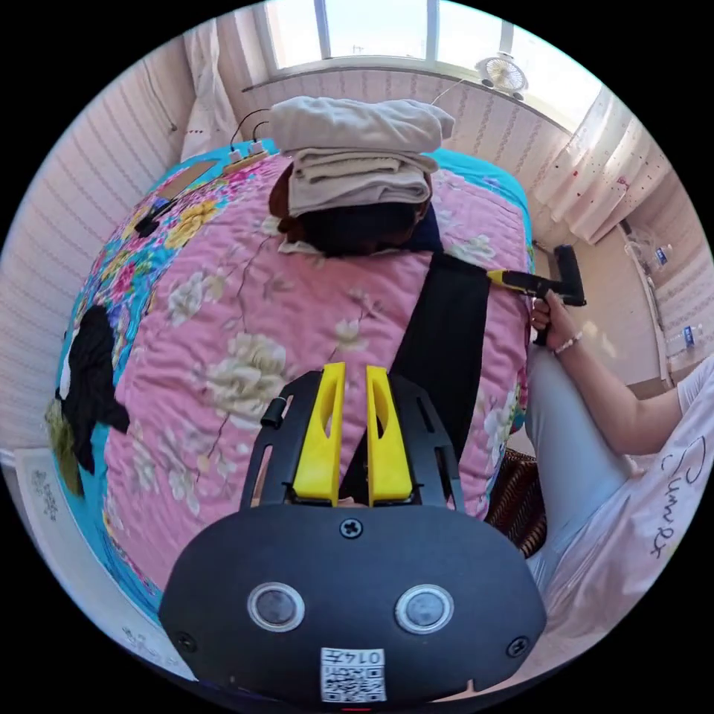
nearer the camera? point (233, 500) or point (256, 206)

Point (233, 500)

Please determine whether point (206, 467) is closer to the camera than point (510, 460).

Yes

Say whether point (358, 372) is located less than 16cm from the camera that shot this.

No

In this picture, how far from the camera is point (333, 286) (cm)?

40.3cm

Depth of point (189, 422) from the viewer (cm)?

35.8cm

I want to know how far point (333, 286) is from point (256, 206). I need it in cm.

42.6cm

